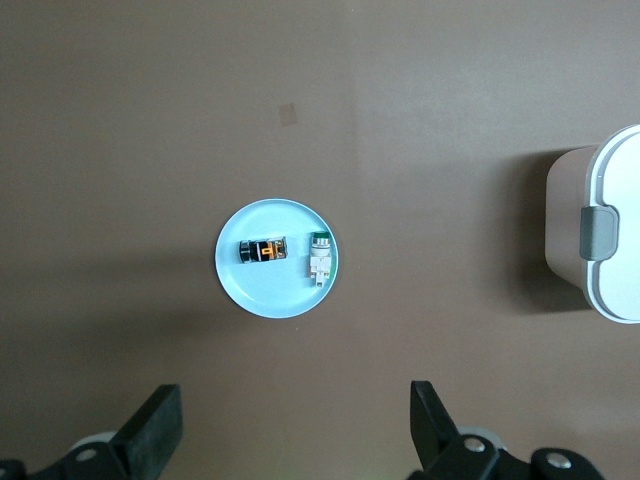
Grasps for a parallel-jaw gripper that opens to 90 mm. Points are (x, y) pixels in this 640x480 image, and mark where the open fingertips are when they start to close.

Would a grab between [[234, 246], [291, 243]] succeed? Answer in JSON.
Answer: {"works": true}

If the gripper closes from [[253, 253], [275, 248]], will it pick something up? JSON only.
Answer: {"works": false, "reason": "too_narrow"}

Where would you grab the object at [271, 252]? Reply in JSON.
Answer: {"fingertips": [[261, 232], [265, 264]]}

